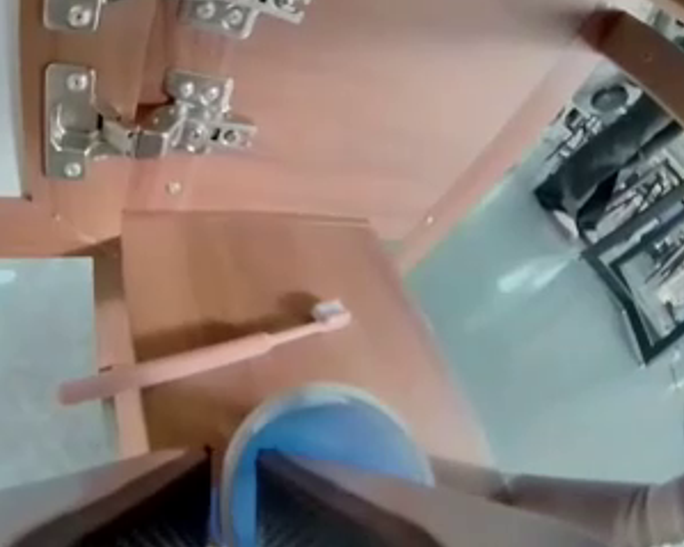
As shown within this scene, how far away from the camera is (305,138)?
0.731 feet

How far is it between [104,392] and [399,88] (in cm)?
25.2

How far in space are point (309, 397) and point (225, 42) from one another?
0.165 m

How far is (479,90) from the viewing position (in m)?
0.258

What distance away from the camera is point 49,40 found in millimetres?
88

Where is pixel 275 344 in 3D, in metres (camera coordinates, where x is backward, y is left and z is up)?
(-0.197, 0.037, -0.042)

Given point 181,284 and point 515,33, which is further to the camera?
point 515,33

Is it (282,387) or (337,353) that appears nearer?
(282,387)

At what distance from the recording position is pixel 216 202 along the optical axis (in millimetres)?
234

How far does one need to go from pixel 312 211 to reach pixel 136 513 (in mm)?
261

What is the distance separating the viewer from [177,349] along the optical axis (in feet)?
0.550

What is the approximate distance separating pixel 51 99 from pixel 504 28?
280 mm

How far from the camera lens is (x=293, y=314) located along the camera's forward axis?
223 mm

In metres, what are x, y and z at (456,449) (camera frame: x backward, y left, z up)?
(-0.231, -0.084, -0.119)

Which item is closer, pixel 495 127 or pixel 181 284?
pixel 181 284

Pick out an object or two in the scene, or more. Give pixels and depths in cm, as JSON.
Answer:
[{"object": "wooden shelf", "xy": [252, 266], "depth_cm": 22.9}]

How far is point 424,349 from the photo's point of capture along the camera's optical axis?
0.888ft

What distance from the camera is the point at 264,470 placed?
0.311 feet
